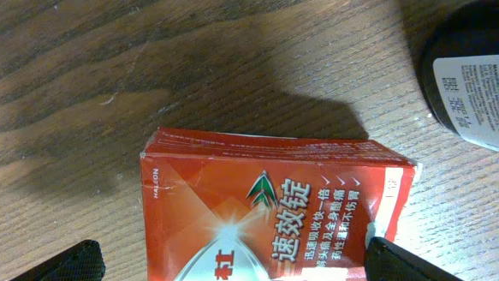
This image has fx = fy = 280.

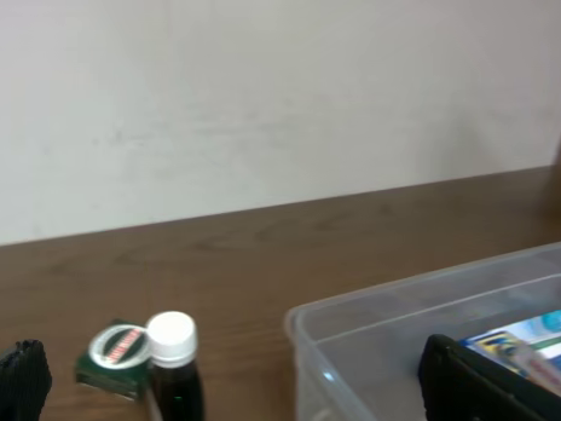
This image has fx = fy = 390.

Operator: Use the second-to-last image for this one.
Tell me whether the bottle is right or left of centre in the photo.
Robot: Right
